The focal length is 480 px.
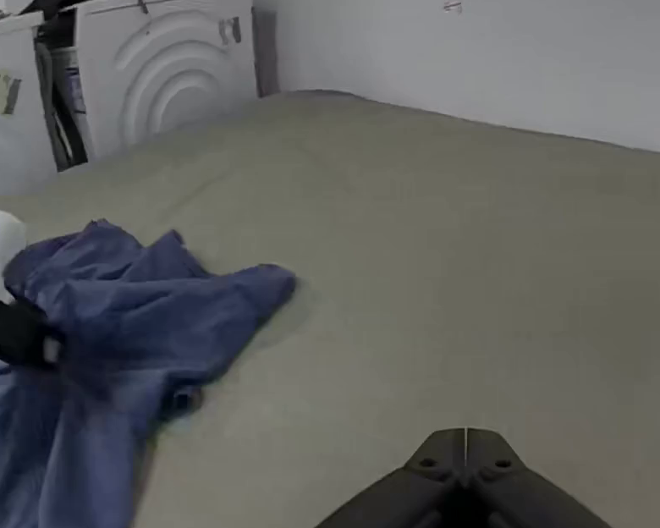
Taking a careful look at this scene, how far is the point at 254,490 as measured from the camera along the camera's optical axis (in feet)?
1.004

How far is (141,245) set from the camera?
0.611 metres

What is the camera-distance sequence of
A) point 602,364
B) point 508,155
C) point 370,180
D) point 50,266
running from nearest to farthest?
point 602,364, point 50,266, point 370,180, point 508,155

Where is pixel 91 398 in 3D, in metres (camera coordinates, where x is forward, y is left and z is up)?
(0.389, 0.212, -0.116)

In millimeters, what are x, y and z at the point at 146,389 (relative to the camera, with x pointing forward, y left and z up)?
(379, 154, -102)

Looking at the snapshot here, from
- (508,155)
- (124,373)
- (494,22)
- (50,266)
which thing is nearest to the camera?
(124,373)

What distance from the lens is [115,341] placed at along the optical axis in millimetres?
432

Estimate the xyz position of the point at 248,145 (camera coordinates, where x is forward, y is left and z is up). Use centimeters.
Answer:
(93.0, 16.6, 22.5)

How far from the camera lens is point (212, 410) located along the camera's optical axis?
1.219ft

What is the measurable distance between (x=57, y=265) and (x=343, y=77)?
1.008m

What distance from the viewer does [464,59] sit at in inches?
41.87

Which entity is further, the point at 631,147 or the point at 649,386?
the point at 631,147

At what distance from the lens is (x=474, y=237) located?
55.6 centimetres

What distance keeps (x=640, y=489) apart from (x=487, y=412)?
0.125 meters

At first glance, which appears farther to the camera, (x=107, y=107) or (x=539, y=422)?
(x=107, y=107)

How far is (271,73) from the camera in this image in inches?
59.58

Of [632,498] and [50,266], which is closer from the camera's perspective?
[632,498]

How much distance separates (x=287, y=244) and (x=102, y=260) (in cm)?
23.8

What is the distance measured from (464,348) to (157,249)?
1.192 feet

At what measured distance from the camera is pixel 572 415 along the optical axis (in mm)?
314

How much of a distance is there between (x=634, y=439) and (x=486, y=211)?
0.387 meters

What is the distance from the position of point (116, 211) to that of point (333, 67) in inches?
33.73

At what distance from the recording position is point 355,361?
399 millimetres
